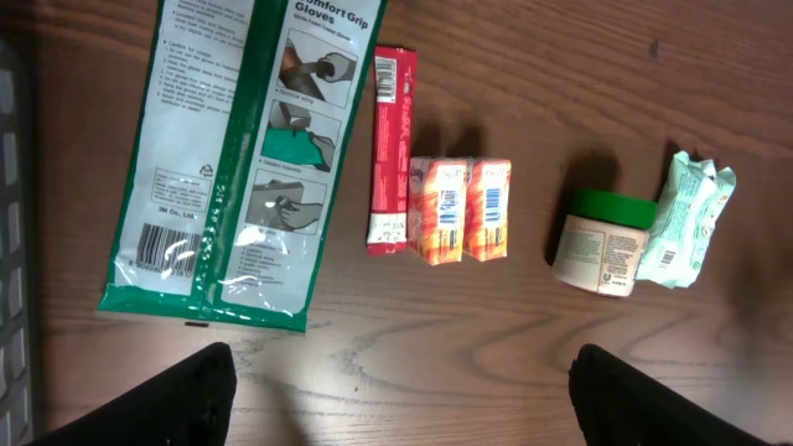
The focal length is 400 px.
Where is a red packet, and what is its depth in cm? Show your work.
Position in the image: (394, 60)
Edges: (387, 252), (396, 47)
Apparent size = sqrt((396 - 387)**2 + (252 - 47)**2) = 205 px
Actual size ~ 15.6 cm
Distance = focal length * actual size / apparent size = 400 * 15.6 / 205 = 30.4 cm
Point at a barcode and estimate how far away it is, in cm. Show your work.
Position in the image: (166, 245)
Edges: (138, 245), (194, 257)
Apparent size = sqrt((194 - 138)**2 + (257 - 245)**2) = 57 px
Actual size ~ 3.6 cm
Distance = focal length * actual size / apparent size = 400 * 3.6 / 57 = 25.3 cm
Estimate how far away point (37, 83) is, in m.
0.243
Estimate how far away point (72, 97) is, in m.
0.249
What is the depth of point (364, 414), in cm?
35.6
